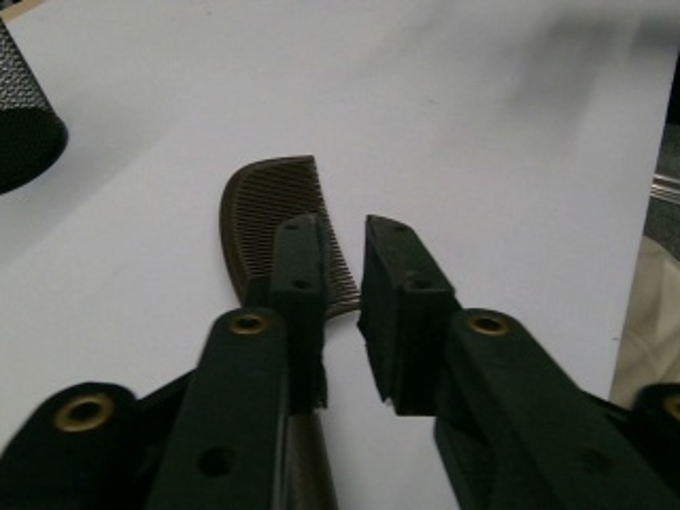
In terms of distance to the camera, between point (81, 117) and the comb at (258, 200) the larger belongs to point (81, 117).
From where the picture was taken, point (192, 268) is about 8.1 inches away.
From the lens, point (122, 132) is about 10.9 inches away.
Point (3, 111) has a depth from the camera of 8.9 inches.
